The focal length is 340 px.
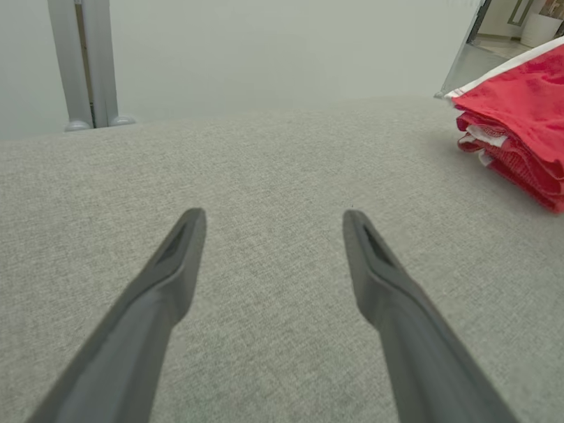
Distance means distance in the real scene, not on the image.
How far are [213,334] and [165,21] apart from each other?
0.55 m

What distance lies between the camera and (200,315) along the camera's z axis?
15.6cm

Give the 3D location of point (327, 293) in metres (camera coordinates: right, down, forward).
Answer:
(0.024, 0.043, 0.181)

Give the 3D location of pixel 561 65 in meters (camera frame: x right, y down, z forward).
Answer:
(0.274, -0.143, 0.335)

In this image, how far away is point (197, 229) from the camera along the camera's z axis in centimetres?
9.5

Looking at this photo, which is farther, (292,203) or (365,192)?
(365,192)

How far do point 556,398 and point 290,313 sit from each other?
13.4 cm

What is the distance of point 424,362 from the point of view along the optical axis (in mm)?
65

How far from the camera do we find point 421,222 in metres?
0.25

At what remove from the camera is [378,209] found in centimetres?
25.4

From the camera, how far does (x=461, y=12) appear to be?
929 mm

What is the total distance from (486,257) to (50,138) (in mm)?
340

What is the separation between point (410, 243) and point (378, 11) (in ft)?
2.38

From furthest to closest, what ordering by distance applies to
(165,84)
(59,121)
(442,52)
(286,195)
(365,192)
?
(442,52) > (165,84) > (59,121) > (365,192) > (286,195)

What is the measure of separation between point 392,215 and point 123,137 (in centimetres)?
22.8

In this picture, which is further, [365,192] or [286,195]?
[365,192]

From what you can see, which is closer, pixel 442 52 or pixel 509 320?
pixel 509 320

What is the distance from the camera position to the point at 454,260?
226mm

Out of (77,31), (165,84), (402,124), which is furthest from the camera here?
(165,84)

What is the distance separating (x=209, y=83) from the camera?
0.64 m

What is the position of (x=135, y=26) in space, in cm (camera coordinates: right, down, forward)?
(-22.7, -28.9, 50.8)

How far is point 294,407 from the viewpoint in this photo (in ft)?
0.44

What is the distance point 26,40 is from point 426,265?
1.839 feet
